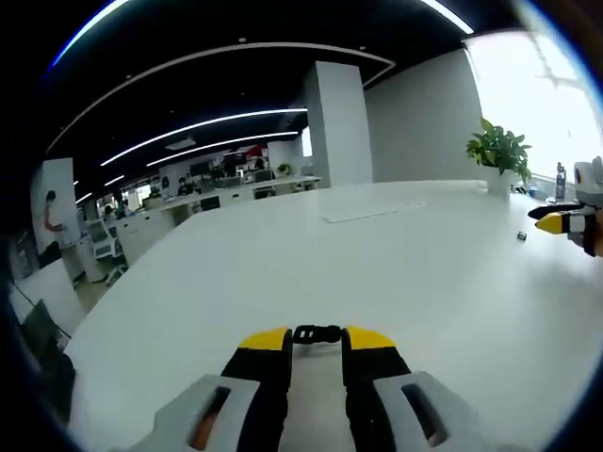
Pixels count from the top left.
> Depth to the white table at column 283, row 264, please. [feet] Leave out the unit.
0.8
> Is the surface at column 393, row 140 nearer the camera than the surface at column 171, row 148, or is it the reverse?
surface at column 393, row 140
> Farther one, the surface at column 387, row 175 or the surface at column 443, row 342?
surface at column 387, row 175
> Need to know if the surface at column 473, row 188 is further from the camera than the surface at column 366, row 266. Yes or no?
Yes.
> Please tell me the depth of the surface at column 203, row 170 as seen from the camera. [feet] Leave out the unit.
12.0
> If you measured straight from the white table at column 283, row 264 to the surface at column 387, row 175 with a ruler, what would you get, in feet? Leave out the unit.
11.0
